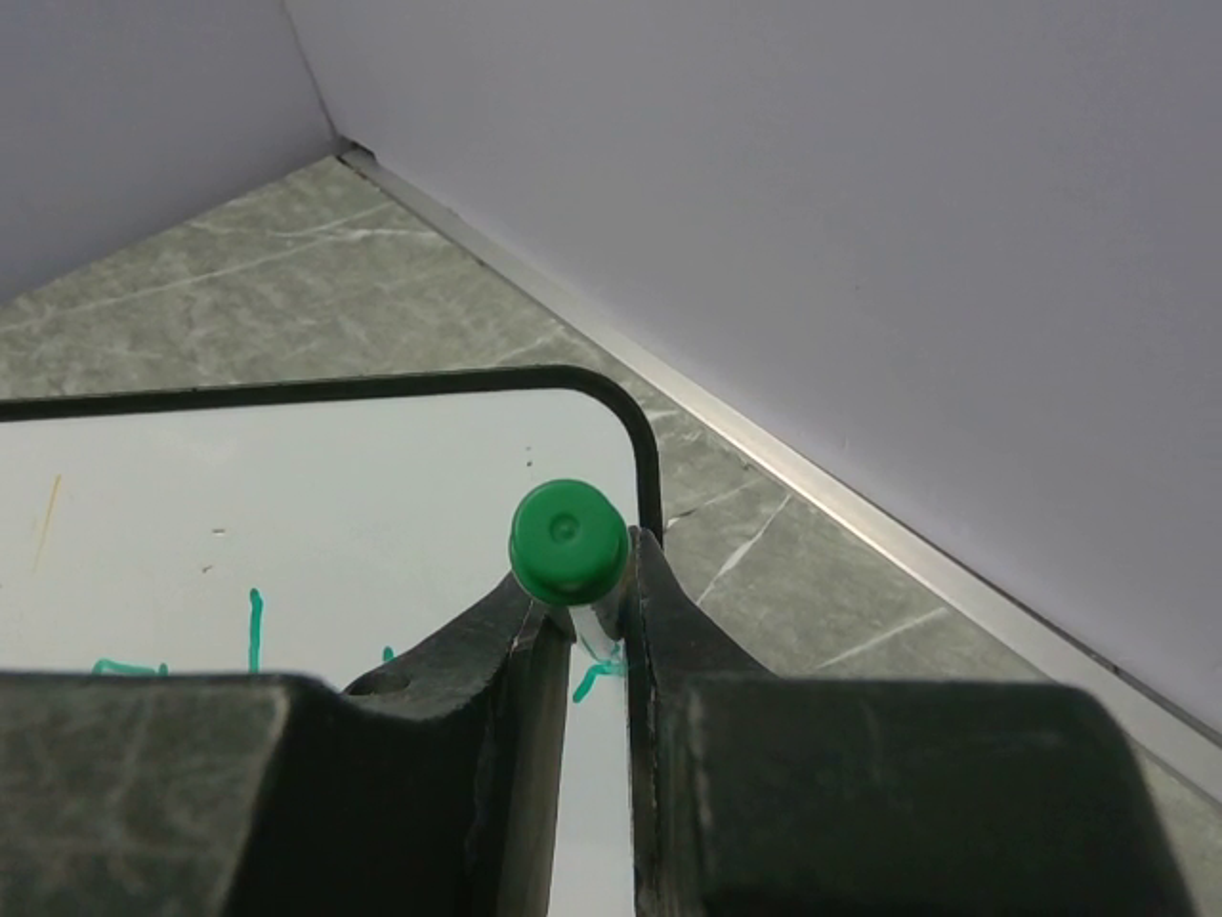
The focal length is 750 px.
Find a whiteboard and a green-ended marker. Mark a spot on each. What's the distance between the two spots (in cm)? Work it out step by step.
Whiteboard: at (281, 526), depth ≈ 19.4 cm
Green-ended marker: at (569, 545), depth ≈ 9.0 cm
Offset in the image plane ≈ 8.3 cm
Depth offset = 19.4 - 9.0 = 10.4 cm
Straight-line distance = √(offset in the image plane² + depth offset²) = √(8.3² + 10.4²) = 13.3 cm
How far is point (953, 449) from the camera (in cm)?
34.0
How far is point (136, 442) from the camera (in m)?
0.200
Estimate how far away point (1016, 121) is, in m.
0.237
